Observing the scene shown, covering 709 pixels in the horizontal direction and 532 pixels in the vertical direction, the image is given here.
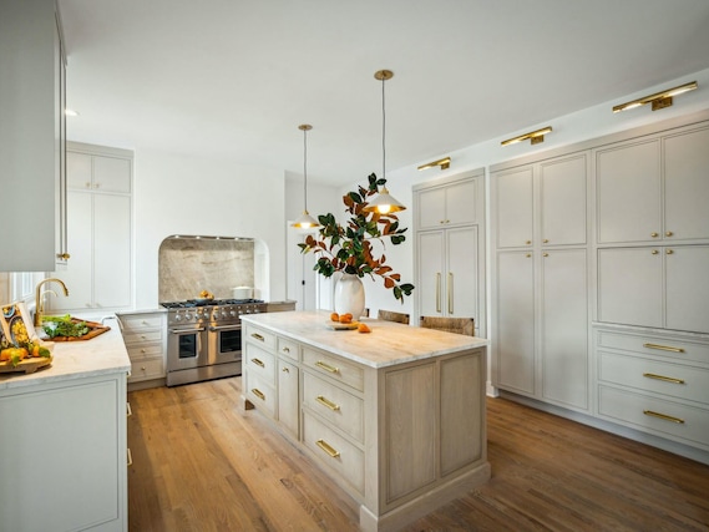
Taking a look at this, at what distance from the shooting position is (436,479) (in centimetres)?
218

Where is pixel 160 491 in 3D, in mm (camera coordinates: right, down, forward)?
(-1208, 1399, 2302)

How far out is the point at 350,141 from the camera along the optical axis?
13.7 ft

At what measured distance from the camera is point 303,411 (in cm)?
257

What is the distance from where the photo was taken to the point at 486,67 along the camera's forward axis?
2.64 m

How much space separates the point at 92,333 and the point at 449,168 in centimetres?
399

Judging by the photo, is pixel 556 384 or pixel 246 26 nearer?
pixel 246 26

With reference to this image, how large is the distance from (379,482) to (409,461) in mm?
223

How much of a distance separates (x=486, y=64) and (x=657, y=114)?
4.96 feet

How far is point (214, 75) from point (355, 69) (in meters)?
1.01

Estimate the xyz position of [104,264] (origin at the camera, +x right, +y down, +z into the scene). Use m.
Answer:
(-2.83, -0.01, 4.16)

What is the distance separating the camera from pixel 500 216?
3.99 metres

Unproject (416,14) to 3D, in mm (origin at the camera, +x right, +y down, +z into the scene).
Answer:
(335, -1367, 2059)

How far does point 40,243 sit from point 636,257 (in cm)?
390

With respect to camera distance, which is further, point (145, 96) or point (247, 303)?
point (247, 303)

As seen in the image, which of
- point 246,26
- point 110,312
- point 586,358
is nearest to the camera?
point 246,26

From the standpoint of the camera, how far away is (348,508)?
216 centimetres

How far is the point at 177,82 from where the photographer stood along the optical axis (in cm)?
276

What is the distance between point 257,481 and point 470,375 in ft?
5.01

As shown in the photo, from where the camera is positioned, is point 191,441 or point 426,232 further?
point 426,232

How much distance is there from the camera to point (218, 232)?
4855mm

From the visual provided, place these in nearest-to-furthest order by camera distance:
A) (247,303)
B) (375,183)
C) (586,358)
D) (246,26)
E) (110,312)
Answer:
1. (246,26)
2. (375,183)
3. (586,358)
4. (110,312)
5. (247,303)

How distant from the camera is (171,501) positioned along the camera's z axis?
221 cm
